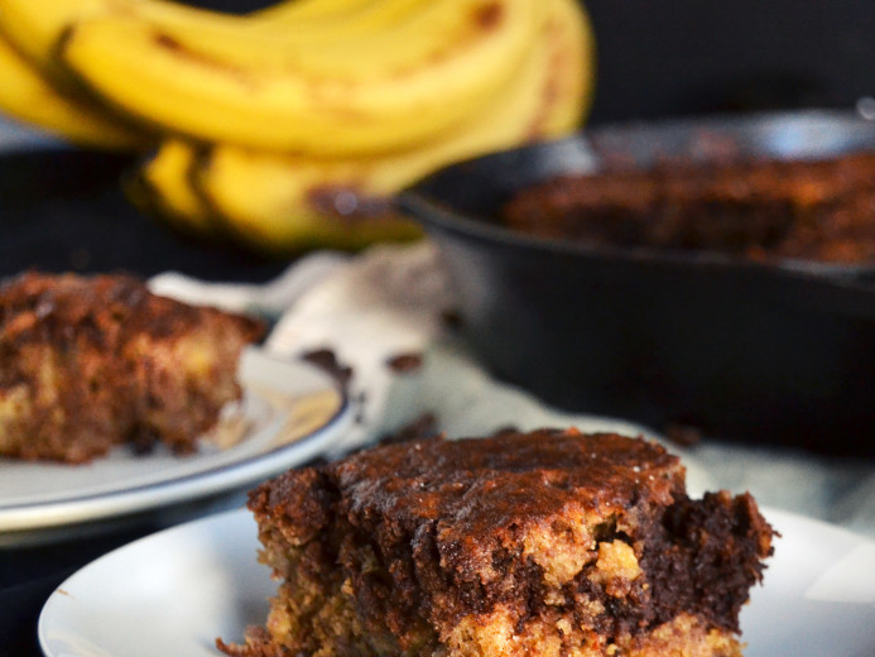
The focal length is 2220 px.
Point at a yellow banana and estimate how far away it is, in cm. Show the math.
Pixel: (172, 191)
Opposite edges: (149, 158), (207, 238)
Span in pixels = sqrt((207 - 149)^2 + (238 - 158)^2) = 99 px
Physical span: about 3.6 cm
Depth = focal length * physical span / span in pixels = 2220 * 3.6 / 99 = 80.7 cm
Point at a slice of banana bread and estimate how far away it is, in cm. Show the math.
Pixel: (508, 581)
Opposite edges: (264, 561), (749, 589)
Span in pixels = sqrt((749 - 264)^2 + (589 - 561)^2) = 486 px
Physical span: about 9.0 cm
Depth = focal length * physical span / span in pixels = 2220 * 9.0 / 486 = 41.1 cm
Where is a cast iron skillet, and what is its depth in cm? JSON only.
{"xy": [716, 303], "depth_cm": 53.9}
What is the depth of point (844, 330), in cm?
53.3
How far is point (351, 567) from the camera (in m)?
0.418
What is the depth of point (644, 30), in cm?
96.0
